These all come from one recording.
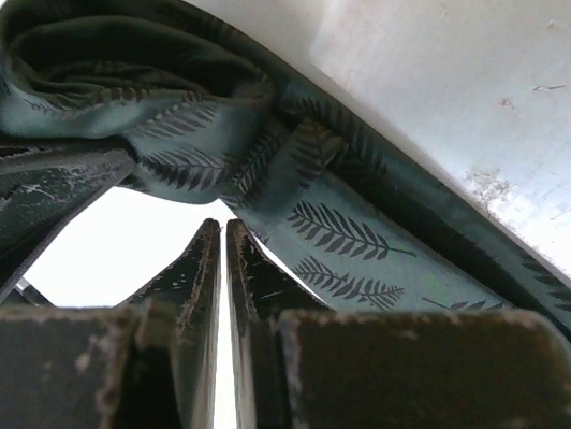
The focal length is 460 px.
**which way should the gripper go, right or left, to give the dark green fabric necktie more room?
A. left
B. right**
B.

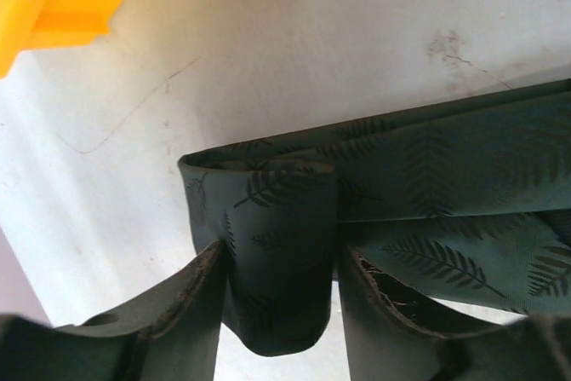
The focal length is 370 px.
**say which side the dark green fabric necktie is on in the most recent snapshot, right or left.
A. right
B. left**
A.

